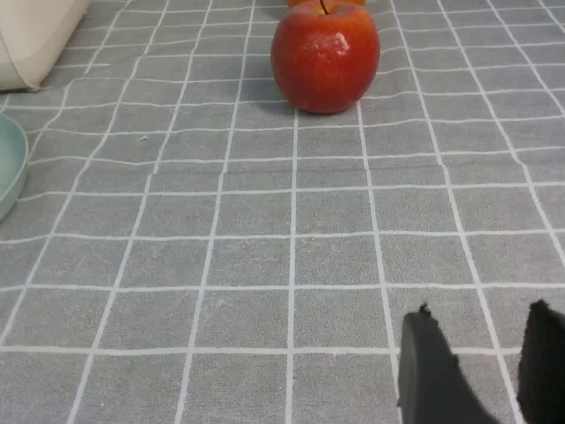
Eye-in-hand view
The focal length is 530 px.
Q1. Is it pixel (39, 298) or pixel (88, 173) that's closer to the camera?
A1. Pixel (39, 298) is closer.

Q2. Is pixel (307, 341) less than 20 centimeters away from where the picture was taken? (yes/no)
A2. No.

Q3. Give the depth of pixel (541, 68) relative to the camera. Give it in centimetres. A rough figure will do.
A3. Depth: 45 centimeters.

